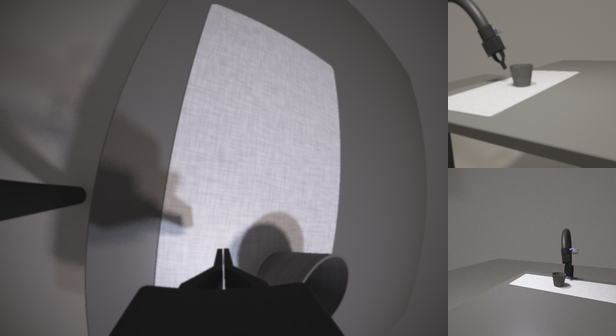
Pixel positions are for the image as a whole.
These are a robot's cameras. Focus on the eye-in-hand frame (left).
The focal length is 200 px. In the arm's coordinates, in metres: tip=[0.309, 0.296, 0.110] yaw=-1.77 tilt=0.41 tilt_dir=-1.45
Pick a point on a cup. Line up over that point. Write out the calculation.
Cup: pixel (320, 280)
Spot straight below the gripper: (201, 242)
Offset right in the image ≈ 0.131 m
Offset up in the image ≈ -0.063 m
Image right, in the arm's axes = (cos(yaw), sin(yaw)) = (cos(-1.77), sin(-1.77)) = (-0.198, -0.980)
Image up, in the arm's axes = (-sin(yaw), cos(yaw)) = (0.980, -0.198)
Move = offset right × image right + offset up × image up = 0.131 × (-0.198, -0.980) + (-0.063) × (0.980, -0.198) = (-0.088, -0.116) m
New position = tip + move = (0.309, 0.296) + (-0.088, -0.116) = (0.221, 0.180) m
Length of the move = √((-0.088)² + (-0.116)²) = 0.146 m
Already lined up (within 0.02 m)? 0.146 ≥ 0.02, so no
